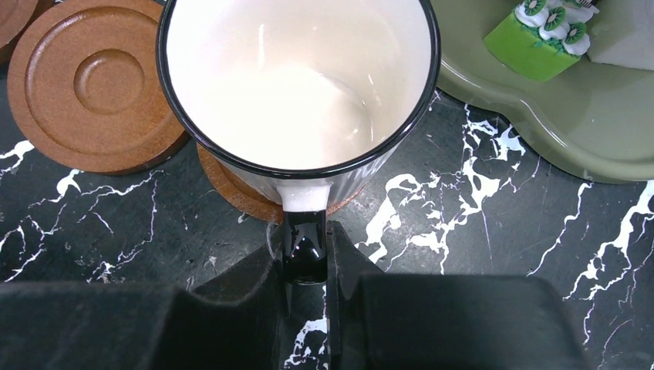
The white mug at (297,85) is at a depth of 13.2 centimeters.
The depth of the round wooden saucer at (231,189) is 19.2 centimeters.
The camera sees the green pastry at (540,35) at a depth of 18.7 centimeters.
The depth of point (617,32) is 20.0 centimeters.
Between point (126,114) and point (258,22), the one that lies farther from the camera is point (126,114).
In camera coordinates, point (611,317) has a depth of 21.2 centimeters.
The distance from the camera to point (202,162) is 19.3 centimeters.
